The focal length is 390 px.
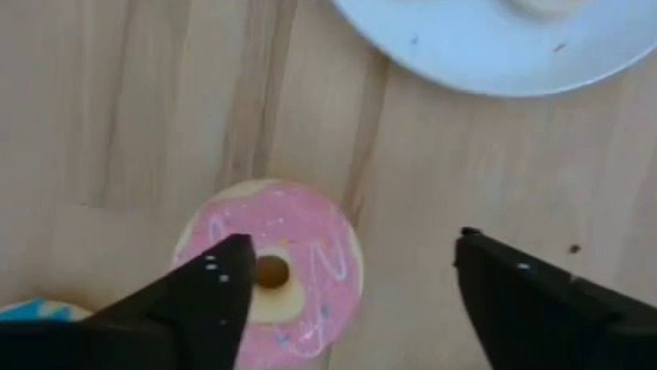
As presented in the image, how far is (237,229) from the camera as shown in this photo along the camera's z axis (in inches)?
5.86

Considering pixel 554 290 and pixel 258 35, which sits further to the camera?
pixel 258 35

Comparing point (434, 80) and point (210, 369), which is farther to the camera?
point (434, 80)

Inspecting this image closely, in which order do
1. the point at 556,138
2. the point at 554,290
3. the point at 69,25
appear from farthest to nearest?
1. the point at 556,138
2. the point at 69,25
3. the point at 554,290

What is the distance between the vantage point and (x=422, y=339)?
195mm

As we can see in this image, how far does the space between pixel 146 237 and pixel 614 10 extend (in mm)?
232

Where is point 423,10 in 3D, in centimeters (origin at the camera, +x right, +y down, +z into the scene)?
(4.0, -7.4, 16.1)

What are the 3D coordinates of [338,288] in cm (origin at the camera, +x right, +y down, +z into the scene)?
(0.4, 4.2, 15.7)

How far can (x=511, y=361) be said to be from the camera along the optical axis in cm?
8.1

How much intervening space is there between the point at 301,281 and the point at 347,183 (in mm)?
50

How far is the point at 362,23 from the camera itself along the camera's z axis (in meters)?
0.151

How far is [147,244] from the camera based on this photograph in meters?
0.174

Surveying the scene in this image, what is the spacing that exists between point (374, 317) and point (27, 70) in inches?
7.55

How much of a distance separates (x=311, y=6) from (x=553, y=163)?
0.135m

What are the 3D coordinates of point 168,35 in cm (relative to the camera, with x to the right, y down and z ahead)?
(-6.9, -6.4, 16.1)

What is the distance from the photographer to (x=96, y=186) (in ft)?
0.552

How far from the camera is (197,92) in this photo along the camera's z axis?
0.166m

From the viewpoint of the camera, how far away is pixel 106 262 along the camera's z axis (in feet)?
0.570

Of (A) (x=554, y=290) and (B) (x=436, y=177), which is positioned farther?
(B) (x=436, y=177)

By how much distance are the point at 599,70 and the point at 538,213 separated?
0.225ft

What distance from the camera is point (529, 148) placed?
184 millimetres

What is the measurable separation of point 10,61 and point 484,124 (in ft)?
0.691

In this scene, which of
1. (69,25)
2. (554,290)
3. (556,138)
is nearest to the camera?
(554,290)
